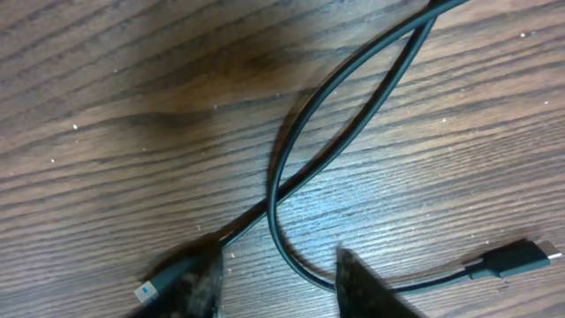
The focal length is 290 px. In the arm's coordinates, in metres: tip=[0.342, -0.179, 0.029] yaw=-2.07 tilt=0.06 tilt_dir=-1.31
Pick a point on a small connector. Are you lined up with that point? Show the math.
Small connector: pixel (523, 256)
Going straight down, the gripper lands at: (278, 203)
Error right in the image ≈ 0.126 m
Error up in the image ≈ -0.034 m
Image right, in the arm's axes = (cos(yaw), sin(yaw)) = (cos(-2.07), sin(-2.07)) = (-0.479, -0.878)
Image up, in the arm's axes = (-sin(yaw), cos(yaw)) = (0.878, -0.479)
Move = error right * image right + error up * image up = 0.126 * (-0.479, -0.878) + (-0.034) * (0.878, -0.479) = (-0.090, -0.094) m
Target = tip + move = (0.342, -0.179) + (-0.090, -0.094) = (0.252, -0.273) m
Length of the move = sqrt((-0.090)^2 + (-0.094)^2) = 0.130 m
Lined up (within 0.02 m)? 0.130 >= 0.02, so no
